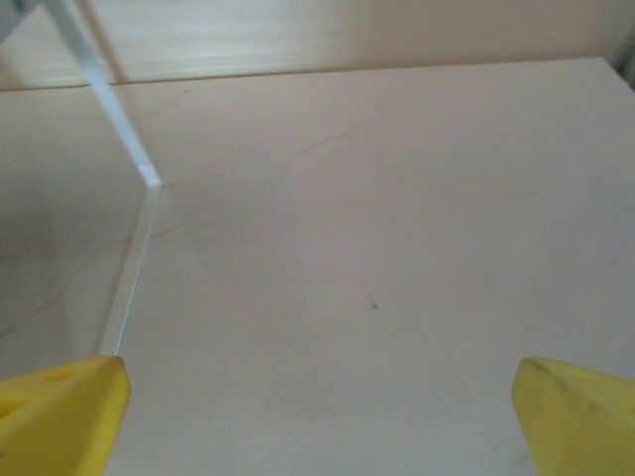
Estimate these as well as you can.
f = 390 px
Point (131,180) has a depth from the camera of 13.1 inches.
Of point (527,17) and point (201,370), nearest the camera position is point (201,370).
The z-distance from the camera to point (162,95) is 16.4 inches.
Point (147,374) sits 8.9 inches from the camera.
Point (187,298) appears at a camera distance of 10.1 inches.
From point (154,355) to point (162,95) it is 11.7 inches.
